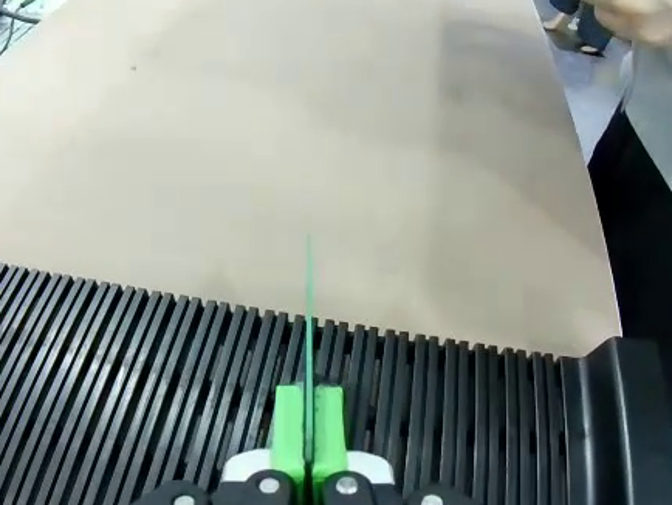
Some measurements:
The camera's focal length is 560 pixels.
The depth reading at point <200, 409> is 25 cm.
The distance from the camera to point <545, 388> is 27 cm.
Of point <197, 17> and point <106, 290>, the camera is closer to point <106, 290>.
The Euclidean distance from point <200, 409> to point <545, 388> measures 17 cm.
